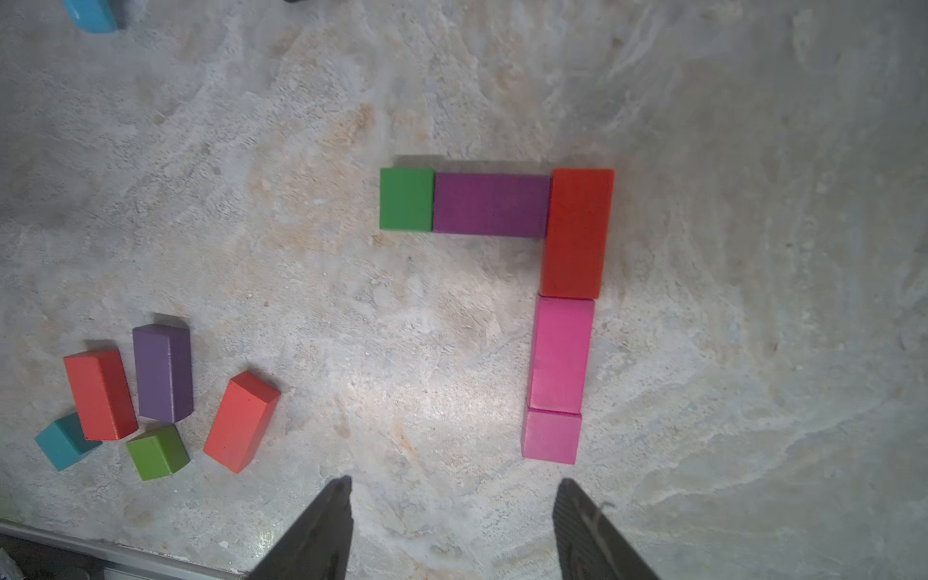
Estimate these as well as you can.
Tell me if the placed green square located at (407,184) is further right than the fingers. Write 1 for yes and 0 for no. 0
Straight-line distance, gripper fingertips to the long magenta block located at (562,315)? 0.109m
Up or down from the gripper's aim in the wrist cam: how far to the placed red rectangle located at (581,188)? 0.063m up
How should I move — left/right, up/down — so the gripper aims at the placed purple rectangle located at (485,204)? 0.016m to the right / 0.055m up
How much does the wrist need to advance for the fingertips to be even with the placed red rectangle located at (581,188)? 0.108m
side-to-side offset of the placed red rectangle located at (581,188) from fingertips 0.064m to the right
